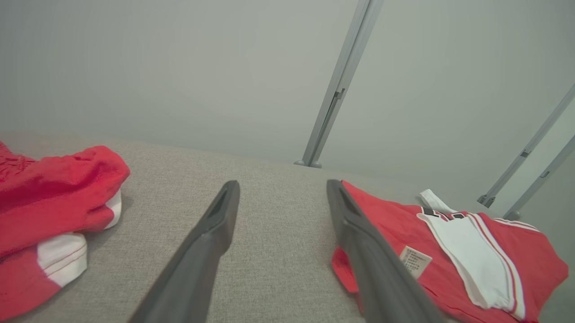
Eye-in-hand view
**Length of the straight line joining the spot at pixel (375, 123) and the spot at pixel (255, 245) (cm)? Answer in JSON.**
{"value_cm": 65.8}

**Does the spot at pixel (192, 281) appear closer to the camera than the spot at pixel (209, 130) in this picture? Answer in JSON.**
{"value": true}

**ok so the spot at pixel (250, 47) and the spot at pixel (442, 138), which one is further away from the camera in this shot
Answer in JSON.**
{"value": "spot at pixel (442, 138)"}

**What's the range from the camera to the spot at pixel (255, 245) (cm)? Answer in JSON.**
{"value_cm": 22.2}

**Let me know the depth of the spot at pixel (384, 229). Give it in cm. Answer in JSON.**
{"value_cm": 25.7}

